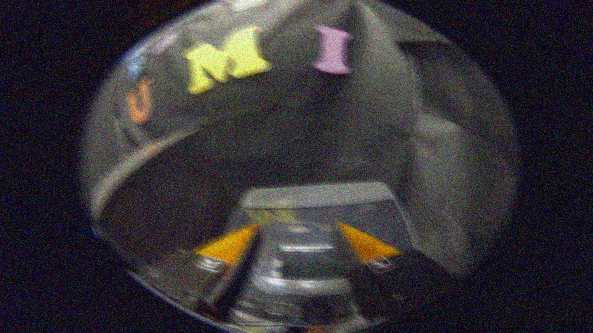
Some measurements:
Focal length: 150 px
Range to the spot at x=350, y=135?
58.7cm.
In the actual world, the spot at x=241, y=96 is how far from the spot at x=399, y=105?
63.8cm.
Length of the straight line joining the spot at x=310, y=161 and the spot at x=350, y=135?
22.2cm.
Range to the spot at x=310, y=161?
66.6cm.
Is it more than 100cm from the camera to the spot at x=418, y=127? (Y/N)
N.
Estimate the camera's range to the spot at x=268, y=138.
59.5cm.
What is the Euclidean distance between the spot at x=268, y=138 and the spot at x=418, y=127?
63.9cm.
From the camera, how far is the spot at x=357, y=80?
45.2cm.
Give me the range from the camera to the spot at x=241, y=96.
47.9cm.
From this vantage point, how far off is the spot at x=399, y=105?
45.8cm.
